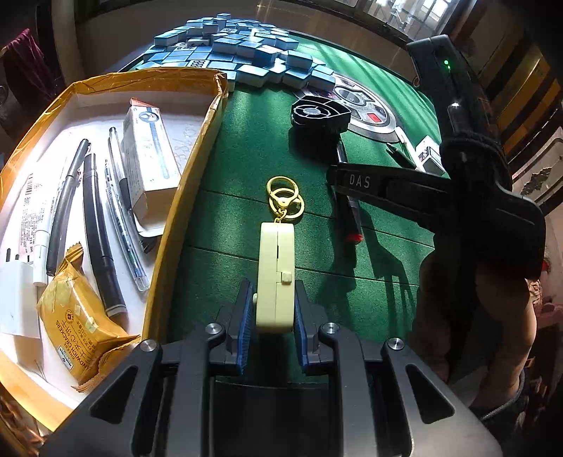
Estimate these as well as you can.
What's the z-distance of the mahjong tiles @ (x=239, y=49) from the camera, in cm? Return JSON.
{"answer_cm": 25.4}
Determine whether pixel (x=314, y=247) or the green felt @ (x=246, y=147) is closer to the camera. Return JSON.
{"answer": "pixel (x=314, y=247)"}
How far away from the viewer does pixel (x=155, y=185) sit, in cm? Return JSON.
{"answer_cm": 12.5}
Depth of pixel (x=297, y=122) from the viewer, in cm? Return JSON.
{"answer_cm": 20.2}
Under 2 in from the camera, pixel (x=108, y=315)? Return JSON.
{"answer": false}
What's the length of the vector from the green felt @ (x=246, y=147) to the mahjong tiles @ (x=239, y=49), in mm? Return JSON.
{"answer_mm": 218}
